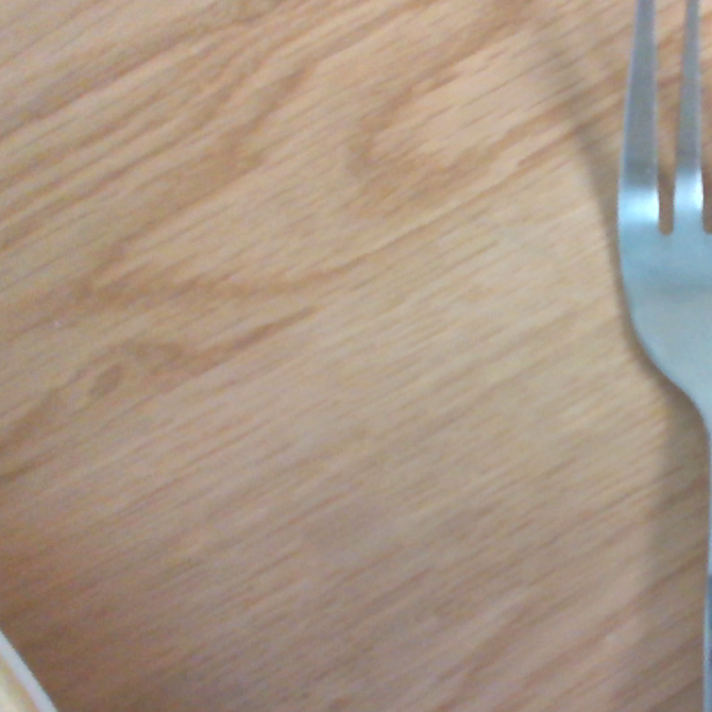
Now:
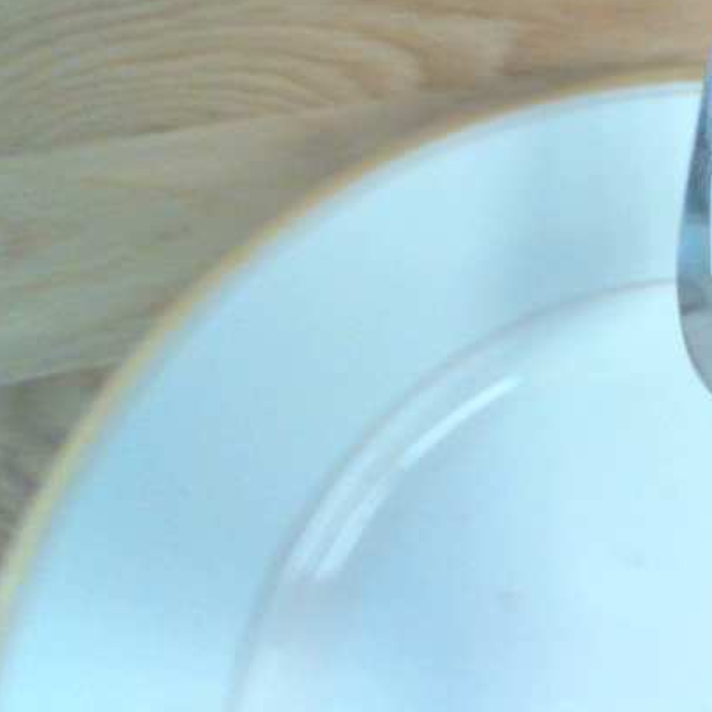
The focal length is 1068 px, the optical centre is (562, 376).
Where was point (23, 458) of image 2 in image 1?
out of view
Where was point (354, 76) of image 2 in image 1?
out of view
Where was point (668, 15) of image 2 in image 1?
out of view
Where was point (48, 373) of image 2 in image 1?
out of view
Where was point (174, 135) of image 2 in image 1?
out of view
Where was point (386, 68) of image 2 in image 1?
out of view
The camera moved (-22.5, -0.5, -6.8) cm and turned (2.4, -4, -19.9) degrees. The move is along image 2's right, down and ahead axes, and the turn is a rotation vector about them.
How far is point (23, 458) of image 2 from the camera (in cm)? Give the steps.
Match in image 1: out of view, so can't triangulate
Depth by eye ≈ 21.0 cm
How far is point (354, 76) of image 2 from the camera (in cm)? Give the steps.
Match in image 1: out of view, so can't triangulate
Depth by eye ≈ 23.0 cm
